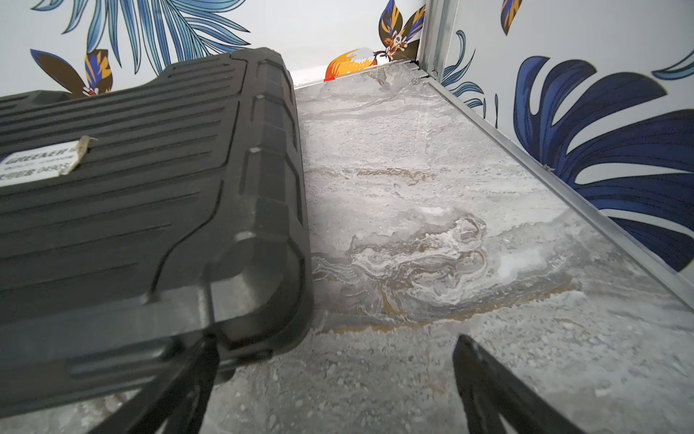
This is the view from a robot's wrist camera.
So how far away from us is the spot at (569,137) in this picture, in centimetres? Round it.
24 centimetres
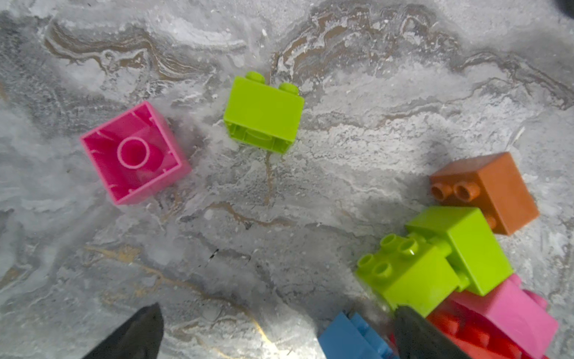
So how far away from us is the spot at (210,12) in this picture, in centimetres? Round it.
14 centimetres
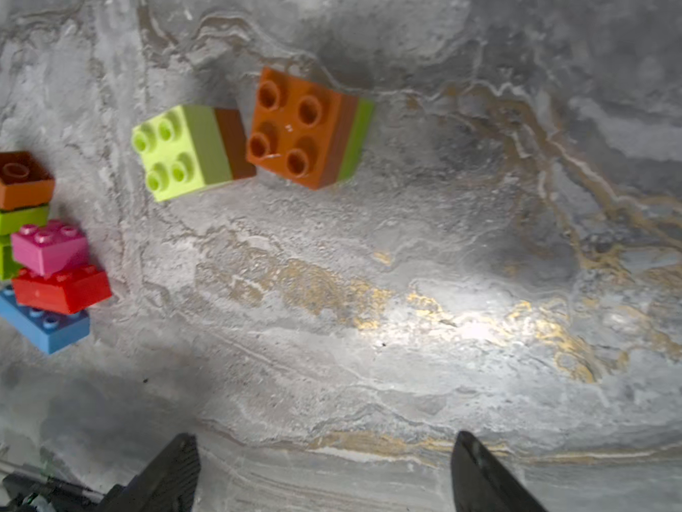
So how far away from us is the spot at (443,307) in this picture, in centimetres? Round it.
16 centimetres
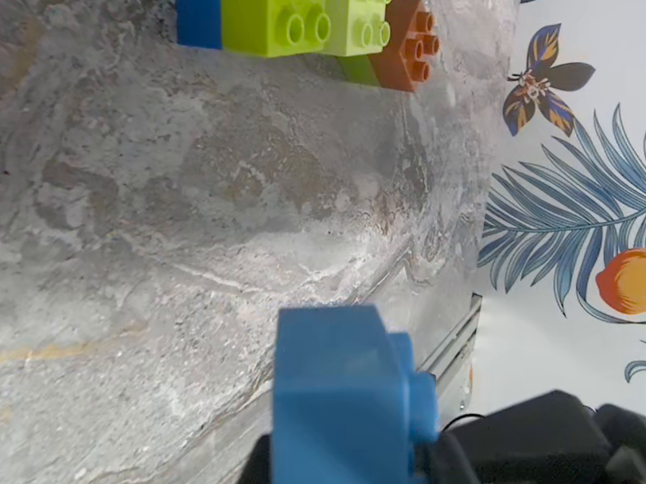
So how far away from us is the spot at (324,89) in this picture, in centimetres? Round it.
26 centimetres
